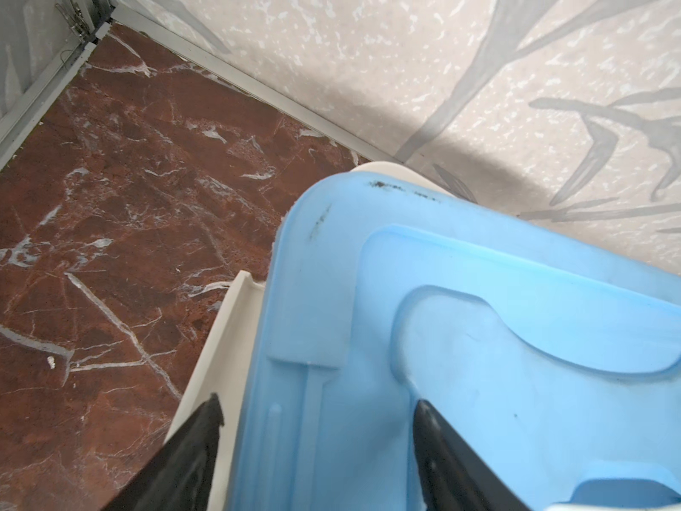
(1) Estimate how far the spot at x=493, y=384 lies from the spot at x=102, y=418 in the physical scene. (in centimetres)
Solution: around 26.3 centimetres
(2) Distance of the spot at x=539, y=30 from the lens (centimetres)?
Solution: around 24.8 centimetres
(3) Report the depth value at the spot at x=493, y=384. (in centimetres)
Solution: around 12.0 centimetres
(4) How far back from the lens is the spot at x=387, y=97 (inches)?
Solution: around 12.9 inches
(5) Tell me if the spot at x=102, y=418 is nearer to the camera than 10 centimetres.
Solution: no
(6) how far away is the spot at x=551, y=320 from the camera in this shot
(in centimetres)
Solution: around 14.9 centimetres
